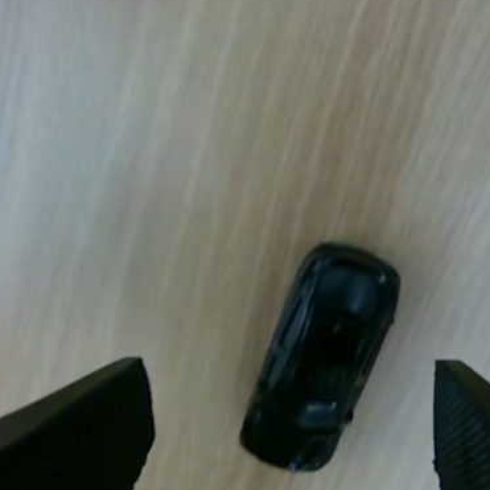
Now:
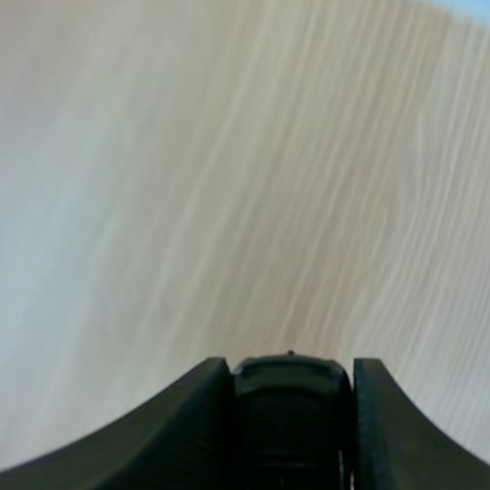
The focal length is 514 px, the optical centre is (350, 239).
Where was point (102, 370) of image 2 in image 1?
[128, 165]
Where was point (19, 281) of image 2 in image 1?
[13, 52]
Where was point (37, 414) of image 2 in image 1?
[59, 218]
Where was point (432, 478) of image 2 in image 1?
on the gripper
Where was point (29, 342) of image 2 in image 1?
[38, 131]
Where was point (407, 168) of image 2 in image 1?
out of view
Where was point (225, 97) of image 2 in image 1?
out of view
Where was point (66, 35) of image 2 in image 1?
out of view
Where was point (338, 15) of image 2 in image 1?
out of view
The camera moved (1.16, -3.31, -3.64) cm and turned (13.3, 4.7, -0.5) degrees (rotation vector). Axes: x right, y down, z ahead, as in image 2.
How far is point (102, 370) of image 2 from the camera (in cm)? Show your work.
Same point in image 1: (128, 165)
Lens distortion: small
With the camera's turn undone = (128, 165) rotated by (-13.3, -4.7, 0.5) degrees = (78, 282)
Parallax in y = 282 - 370 = -88 px
Pixels from centre = 282 - 239 = 43 px
Depth = (focal length * move down - pixels from centre * move ahead) / parallax = (514 * (-3.31) - 43 * (-3.64)) / (-88) = (-1701.34 - (-156.52)) / (-88) = -1544.82 / (-88) = 17.6 cm
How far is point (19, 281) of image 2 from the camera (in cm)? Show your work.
Same point in image 1: (13, 52)
Lens distortion: too large to triangulate
Depth by eye ~ 16.9 cm
